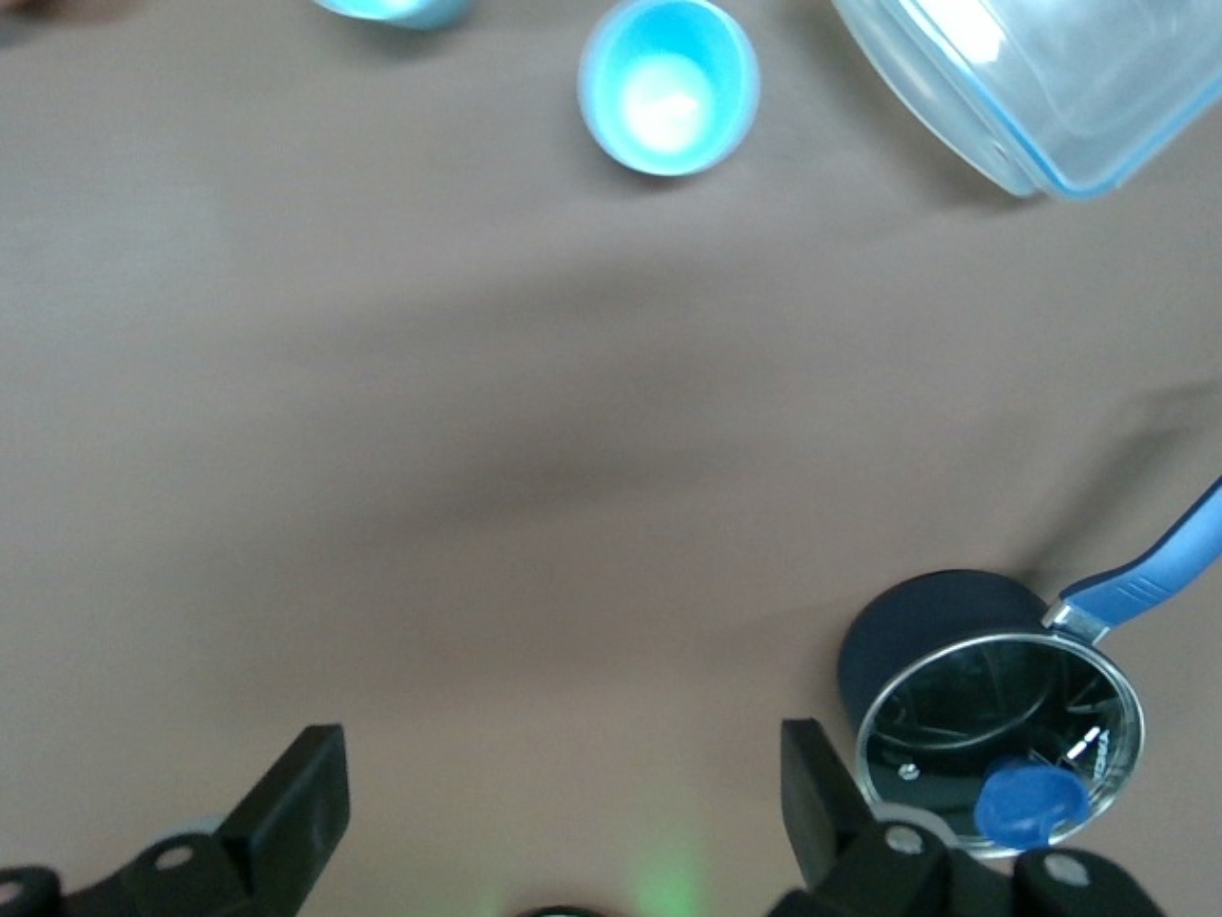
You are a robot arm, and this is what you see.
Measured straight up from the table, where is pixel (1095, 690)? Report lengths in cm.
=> 7.9 cm
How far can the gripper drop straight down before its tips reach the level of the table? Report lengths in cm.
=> 32.9 cm
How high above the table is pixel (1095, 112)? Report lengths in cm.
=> 6.6 cm
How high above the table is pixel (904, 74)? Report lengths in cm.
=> 5.4 cm
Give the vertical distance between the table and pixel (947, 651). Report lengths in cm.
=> 7.6 cm
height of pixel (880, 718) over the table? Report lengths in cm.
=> 7.8 cm
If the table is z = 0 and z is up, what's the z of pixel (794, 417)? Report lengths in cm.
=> 0.0 cm
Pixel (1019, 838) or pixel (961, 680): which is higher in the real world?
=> pixel (1019, 838)
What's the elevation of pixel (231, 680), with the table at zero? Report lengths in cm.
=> 0.0 cm
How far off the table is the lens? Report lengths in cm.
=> 46.0 cm
